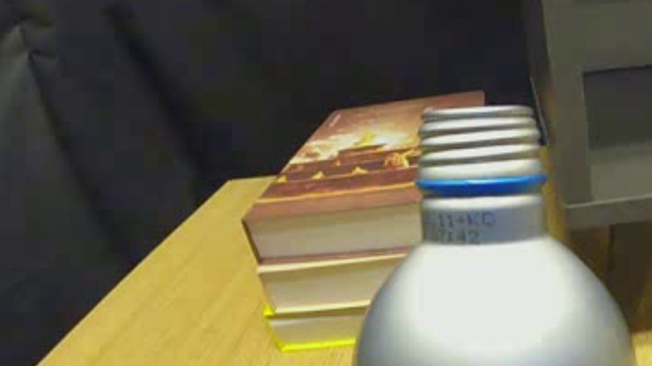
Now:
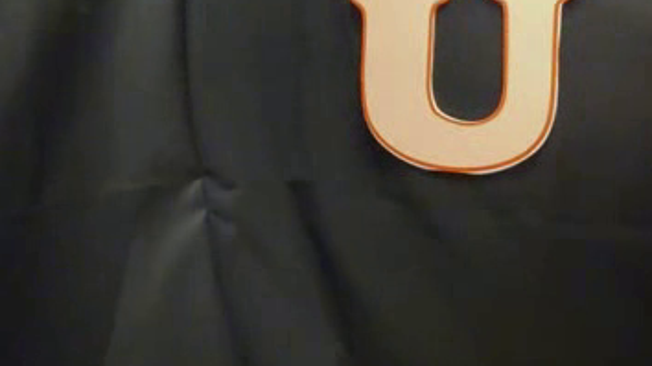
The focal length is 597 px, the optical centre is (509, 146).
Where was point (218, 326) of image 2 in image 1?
[62, 164]
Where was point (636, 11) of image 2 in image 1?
out of view
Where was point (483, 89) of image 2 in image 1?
out of view
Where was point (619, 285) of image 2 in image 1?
[415, 20]
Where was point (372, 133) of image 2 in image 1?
out of view
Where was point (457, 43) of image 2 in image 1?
out of view
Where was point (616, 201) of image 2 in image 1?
out of view
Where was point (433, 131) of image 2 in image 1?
out of view
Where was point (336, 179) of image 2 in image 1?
out of view
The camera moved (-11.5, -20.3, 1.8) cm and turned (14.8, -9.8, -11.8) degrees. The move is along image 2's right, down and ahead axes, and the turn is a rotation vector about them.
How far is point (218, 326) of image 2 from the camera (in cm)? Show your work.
Match in image 1: (62, 164)
Lens distortion: too large to triangulate
Estimated depth ≈ 76.8 cm
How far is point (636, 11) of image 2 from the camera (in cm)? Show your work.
Match in image 1: out of view, so can't triangulate
Estimated depth ≈ 72.3 cm
